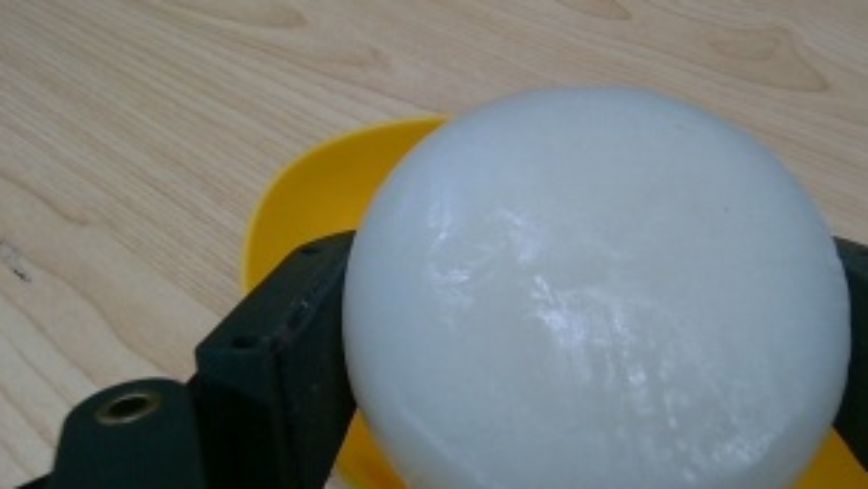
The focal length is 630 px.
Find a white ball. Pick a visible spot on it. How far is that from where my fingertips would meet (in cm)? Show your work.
Where the fingertips would meet: at (577, 286), depth ≈ 11.2 cm
White ball: at (599, 309), depth ≈ 7.1 cm
Ahead = object depth - fingertip depth = 7.1 - 11.2 = -4.1 cm
Right of the fingertips ≈ -0.1 cm
Down from the fingertips ≈ 0.0 cm
Straight-line distance = sqrt(ahead^2 + right^2 + down^2) = sqrt((-4.1)^2 + (-0.1)^2 + 0.0^2) = 4.1 cm
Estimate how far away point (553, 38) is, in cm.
20.8
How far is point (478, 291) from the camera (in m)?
0.072
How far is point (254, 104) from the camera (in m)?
0.201
